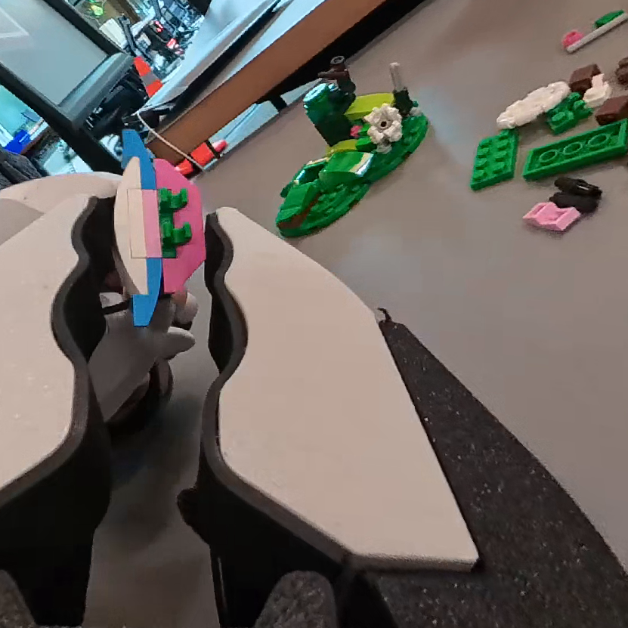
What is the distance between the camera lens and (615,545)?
0.154 metres

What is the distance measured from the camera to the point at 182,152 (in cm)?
54.4

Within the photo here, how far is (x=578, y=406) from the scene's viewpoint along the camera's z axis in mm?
180

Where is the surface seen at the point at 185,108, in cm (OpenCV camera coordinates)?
(-12.0, -19.3, 54.0)

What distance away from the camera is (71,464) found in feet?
0.223

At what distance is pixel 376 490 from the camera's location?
7.5 centimetres

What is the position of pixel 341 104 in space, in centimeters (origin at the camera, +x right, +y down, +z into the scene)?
(1.2, -12.2, 35.6)

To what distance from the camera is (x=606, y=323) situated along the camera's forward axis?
193 millimetres

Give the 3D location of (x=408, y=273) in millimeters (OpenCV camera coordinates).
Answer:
(33, -18, 261)

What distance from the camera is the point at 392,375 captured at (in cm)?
9.1

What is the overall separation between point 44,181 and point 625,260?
0.550 feet

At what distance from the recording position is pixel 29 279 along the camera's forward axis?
91 mm

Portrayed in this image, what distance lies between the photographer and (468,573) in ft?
0.230
